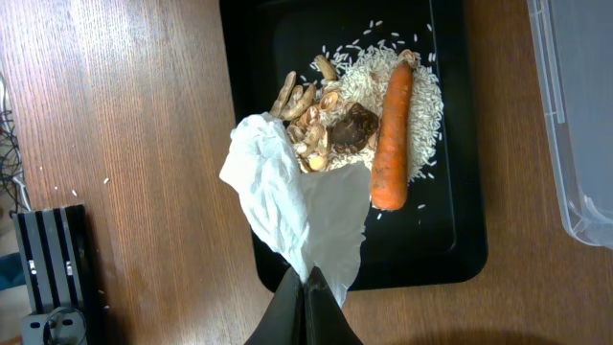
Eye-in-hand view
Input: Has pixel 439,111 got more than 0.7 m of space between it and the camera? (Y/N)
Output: N.
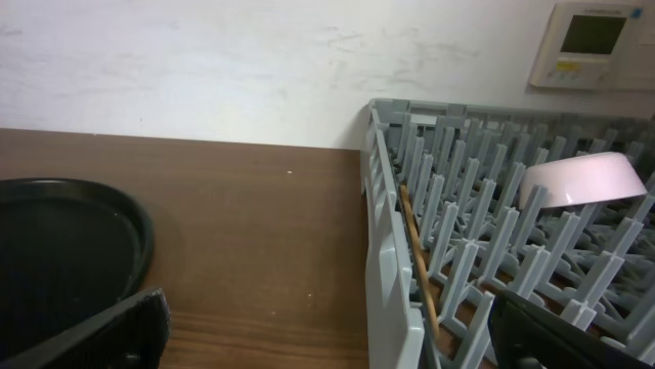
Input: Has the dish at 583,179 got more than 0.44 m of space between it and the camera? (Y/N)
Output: N.
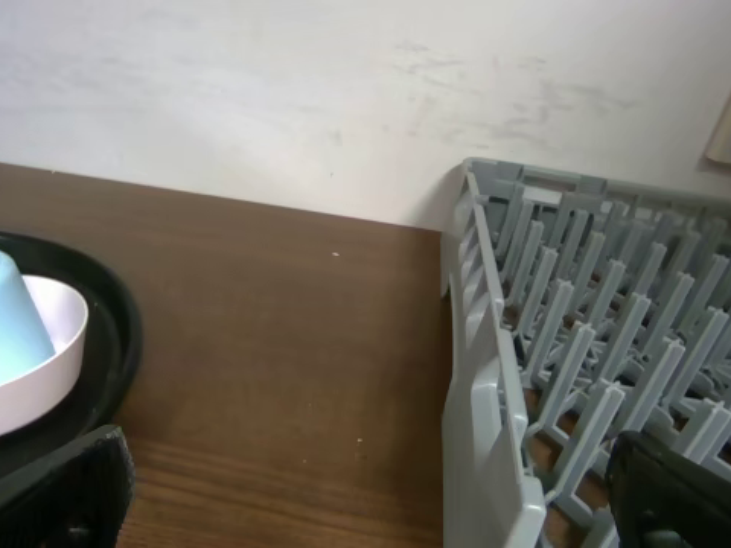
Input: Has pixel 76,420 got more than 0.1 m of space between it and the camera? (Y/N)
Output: Y.
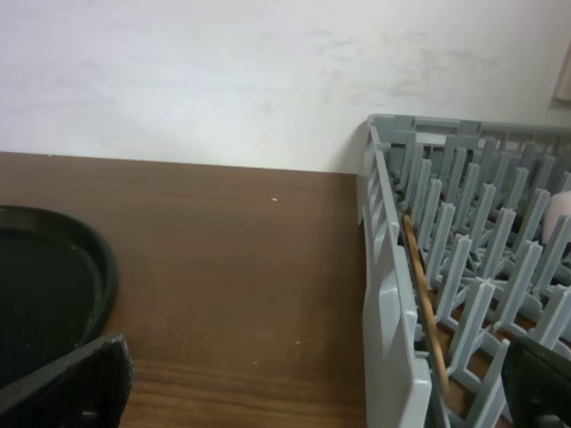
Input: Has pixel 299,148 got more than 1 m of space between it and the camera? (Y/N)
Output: N.
